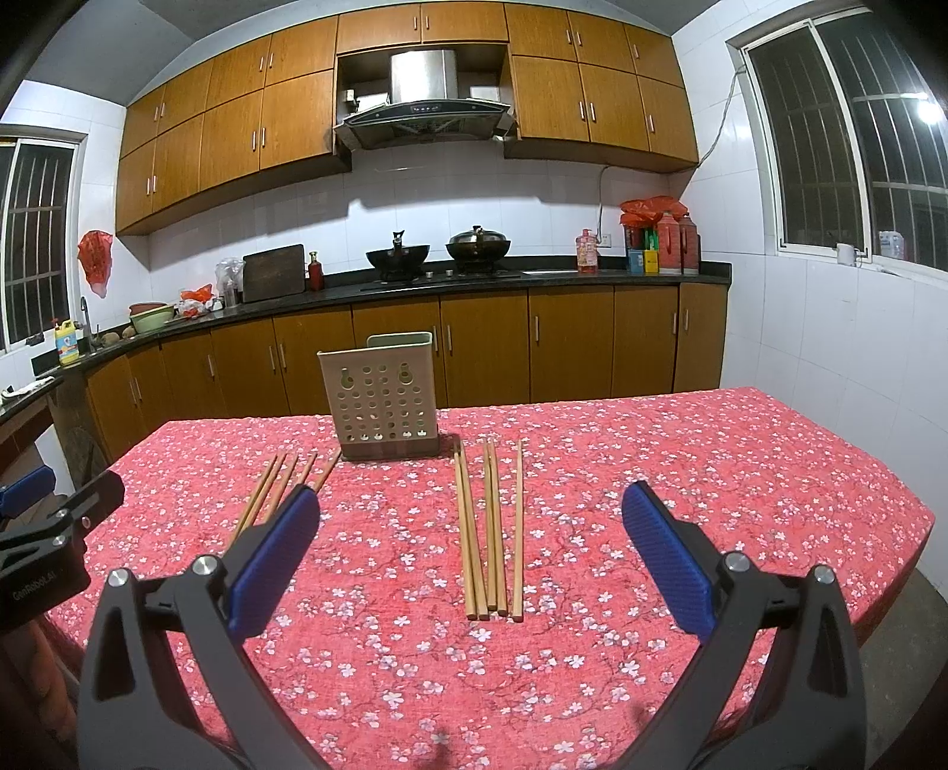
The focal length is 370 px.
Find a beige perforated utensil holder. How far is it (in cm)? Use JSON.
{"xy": [380, 386], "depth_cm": 41.3}
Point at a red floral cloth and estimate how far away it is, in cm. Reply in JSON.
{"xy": [370, 653], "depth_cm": 19.0}
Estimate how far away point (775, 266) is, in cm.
122.2
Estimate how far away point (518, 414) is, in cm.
55.8
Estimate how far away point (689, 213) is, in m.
1.793
